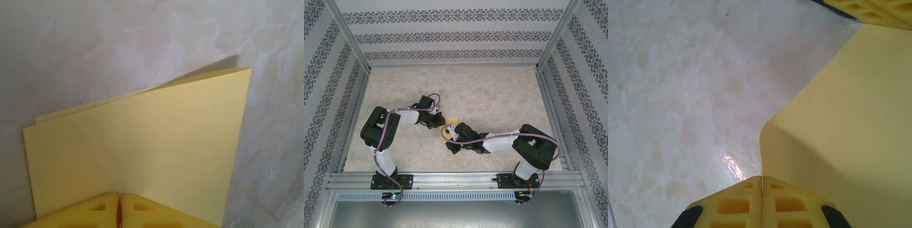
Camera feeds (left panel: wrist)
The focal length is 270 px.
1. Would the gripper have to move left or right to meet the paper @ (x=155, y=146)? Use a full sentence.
To reach the paper @ (x=155, y=146), the hand has to go right.
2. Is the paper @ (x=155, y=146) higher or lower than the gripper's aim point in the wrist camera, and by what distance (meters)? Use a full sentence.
In the gripper frame, the vertical correction needed to align with the paper @ (x=155, y=146) is 0.017 meters up.
